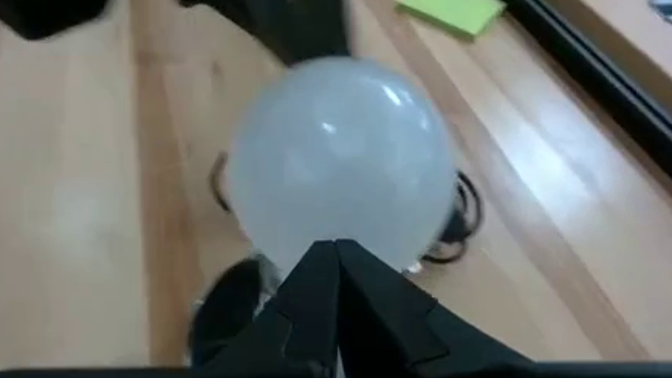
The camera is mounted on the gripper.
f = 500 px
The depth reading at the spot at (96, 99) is 31.6 cm.
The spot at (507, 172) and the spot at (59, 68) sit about 30.3 cm from each other.
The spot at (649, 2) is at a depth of 50.0 cm.
